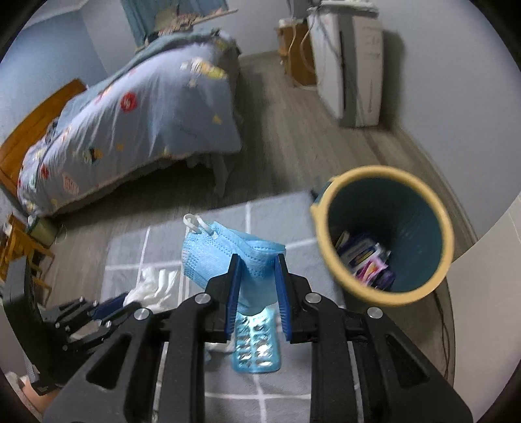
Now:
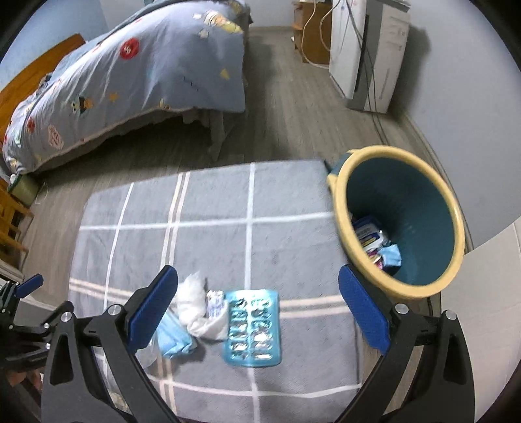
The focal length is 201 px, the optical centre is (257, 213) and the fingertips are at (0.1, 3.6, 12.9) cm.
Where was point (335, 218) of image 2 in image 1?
[317, 243]
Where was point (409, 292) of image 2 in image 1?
[393, 300]
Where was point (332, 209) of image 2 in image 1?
[316, 234]
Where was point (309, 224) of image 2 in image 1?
[298, 251]
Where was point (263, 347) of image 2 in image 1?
[265, 355]
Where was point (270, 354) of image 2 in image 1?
[270, 362]
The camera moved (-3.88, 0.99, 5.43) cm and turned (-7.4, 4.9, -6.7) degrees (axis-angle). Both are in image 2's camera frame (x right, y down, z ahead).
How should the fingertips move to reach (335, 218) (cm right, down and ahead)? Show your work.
In image 1: (317, 243)
Lens distortion: small
Without the rotation = (317, 243) rotated by (7.4, -4.9, 6.7) degrees = (296, 222)
Shift in x = 296 − 335 = -39 px
Pixels from centre = 296 − 257 = 39 px
Depth = (focal length × move right − pixels from centre × move ahead) / shift = (201 × (-3.88) − 39 × 5.43) / (-39) = (-779.88 − 211.77) / (-39) = -991.65 / (-39) = 25.4 cm
Right of the camera ≈ 10.4 cm
Down from the camera ≈ 0.7 cm
From the fingertips = (right, down, depth) − fingertips = (10.4, 0.7, 25.4) − (0.1, 3.6, 12.9) = (10.3, -2.9, 12.5) cm
Between the fingers? no
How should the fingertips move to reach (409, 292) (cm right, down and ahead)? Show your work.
In image 1: (393, 300)
Lens distortion: too large to triangulate
Depth ≈ 18.0 cm
Right of the camera ≈ 18.8 cm
Down from the camera ≈ 9.9 cm
From the fingertips = (right, down, depth) − fingertips = (18.8, 9.9, 18.0) − (0.1, 3.6, 12.9) = (18.7, 6.3, 5.1) cm
Between the fingers? no
